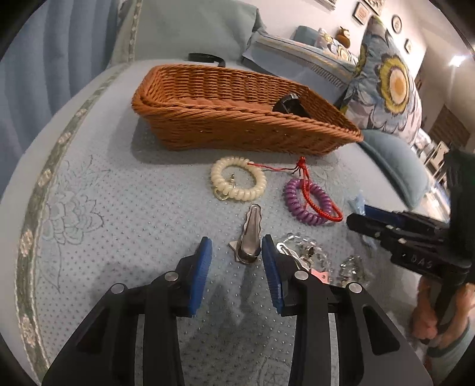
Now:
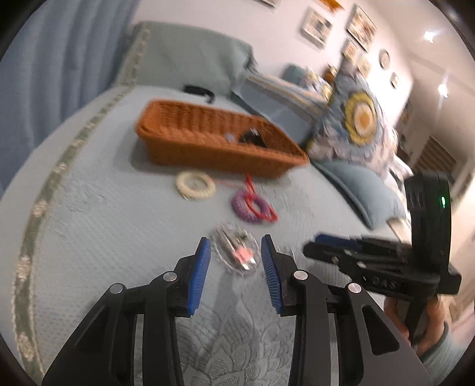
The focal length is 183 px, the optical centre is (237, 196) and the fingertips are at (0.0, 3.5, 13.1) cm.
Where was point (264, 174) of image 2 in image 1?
[313, 152]
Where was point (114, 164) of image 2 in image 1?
[109, 159]
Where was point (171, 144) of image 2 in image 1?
[187, 118]
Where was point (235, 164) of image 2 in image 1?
[276, 142]
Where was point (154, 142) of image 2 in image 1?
[163, 120]
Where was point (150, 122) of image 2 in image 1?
[154, 94]
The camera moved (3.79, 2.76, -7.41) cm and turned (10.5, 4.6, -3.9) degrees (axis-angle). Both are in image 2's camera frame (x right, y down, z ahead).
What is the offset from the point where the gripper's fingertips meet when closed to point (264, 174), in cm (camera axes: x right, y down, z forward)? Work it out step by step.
Same point in image 1: (313, 152)
Lens distortion: too large to triangulate
Depth ≈ 31.9 cm
Right of the camera ≈ 4.9 cm
Down from the camera ≈ -3.9 cm
From the fingertips = (right, down, depth) - fingertips = (4.9, -3.9, 31.9) - (0.0, 3.5, 13.1) = (4.9, -7.4, 18.8) cm
Would closing now pinch that exact spot? no
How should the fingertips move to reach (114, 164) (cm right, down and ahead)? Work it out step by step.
Same point in image 1: (109, 159)
Lens distortion: too large to triangulate
Depth ≈ 22.8 cm
Right of the camera ≈ -18.6 cm
Down from the camera ≈ -4.9 cm
From the fingertips = (right, down, depth) - fingertips = (-18.6, -4.9, 22.8) - (0.0, 3.5, 13.1) = (-18.6, -8.4, 9.7) cm
Would closing now pinch that exact spot? no
